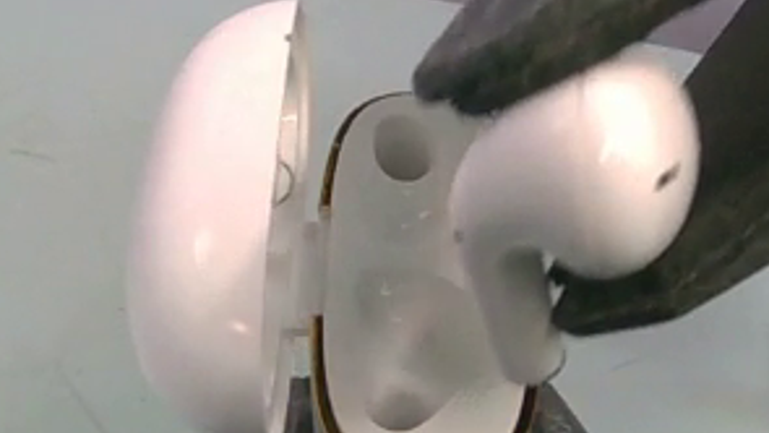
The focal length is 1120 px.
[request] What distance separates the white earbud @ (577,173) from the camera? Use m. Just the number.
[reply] 0.076
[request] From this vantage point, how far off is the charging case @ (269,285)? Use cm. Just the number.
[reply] 10.1
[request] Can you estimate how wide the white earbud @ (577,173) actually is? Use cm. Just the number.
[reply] 1.5
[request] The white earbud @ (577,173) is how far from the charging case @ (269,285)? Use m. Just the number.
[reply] 0.036
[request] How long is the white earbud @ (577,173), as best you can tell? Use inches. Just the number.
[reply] 0.9
